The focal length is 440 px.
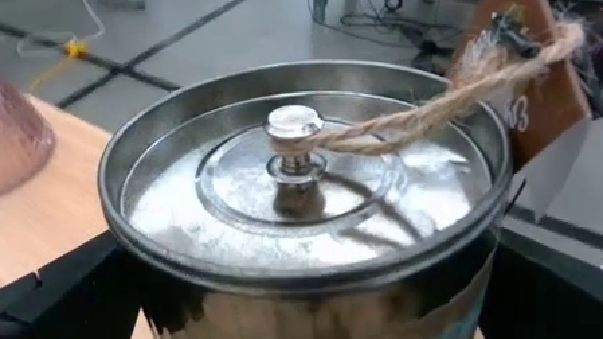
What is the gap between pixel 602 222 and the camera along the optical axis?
1.586m

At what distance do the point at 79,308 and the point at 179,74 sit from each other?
7.260 feet

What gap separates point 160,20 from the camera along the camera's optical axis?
258.7 centimetres

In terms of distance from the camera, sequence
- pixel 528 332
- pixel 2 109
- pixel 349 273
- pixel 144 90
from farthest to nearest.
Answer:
pixel 144 90, pixel 2 109, pixel 528 332, pixel 349 273

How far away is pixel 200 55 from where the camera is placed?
2.293 metres

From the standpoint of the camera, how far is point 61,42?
7.678 ft

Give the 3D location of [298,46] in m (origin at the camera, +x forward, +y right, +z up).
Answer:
(2.408, -0.020, 0.681)

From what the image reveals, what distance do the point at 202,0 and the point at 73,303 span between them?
306.2cm

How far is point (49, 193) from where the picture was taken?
0.638 ft

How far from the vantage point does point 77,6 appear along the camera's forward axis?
2.725m

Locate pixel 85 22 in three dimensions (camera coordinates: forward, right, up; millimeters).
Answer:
(2542, -1333, 907)

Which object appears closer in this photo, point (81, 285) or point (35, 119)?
point (81, 285)

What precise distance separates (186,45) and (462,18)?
5.422ft

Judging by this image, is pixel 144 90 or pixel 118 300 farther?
pixel 144 90

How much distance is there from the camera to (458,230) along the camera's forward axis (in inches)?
2.75

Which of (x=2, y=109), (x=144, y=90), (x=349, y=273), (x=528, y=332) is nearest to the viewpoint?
(x=349, y=273)

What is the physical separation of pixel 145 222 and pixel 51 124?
189mm

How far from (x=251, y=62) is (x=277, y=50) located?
191mm

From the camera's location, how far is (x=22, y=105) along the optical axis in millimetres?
203

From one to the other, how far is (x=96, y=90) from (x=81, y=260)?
2.176 m

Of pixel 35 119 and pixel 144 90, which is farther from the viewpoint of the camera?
pixel 144 90

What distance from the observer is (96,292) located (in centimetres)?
7.3

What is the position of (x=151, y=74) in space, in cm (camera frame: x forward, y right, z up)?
(213.0, -76.2, 47.9)
